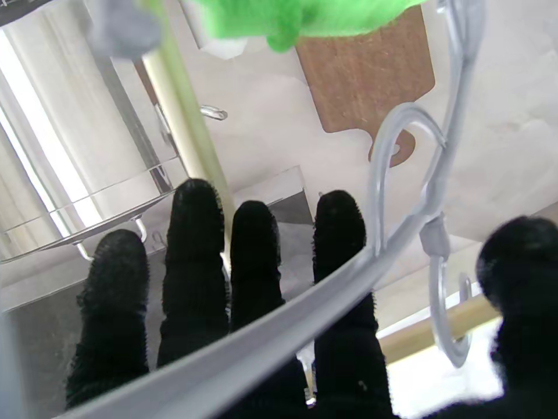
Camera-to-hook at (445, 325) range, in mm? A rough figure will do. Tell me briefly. Somewhere near 154 mm.
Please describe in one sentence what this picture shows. Black fingers reach up from the bottom of the view behind a pale grey plastic hanger, with a bright green fuzzy item at the top, a brown wooden board on a white surface, and shiny metal items on the left.
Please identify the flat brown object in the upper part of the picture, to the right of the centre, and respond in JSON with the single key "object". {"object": "wooden cutting board"}
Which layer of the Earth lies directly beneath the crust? The mantle
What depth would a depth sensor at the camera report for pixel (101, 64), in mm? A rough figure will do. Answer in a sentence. The camera is 342 mm from pixel (101, 64).
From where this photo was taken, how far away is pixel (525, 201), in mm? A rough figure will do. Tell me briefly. About 469 mm from the camera.
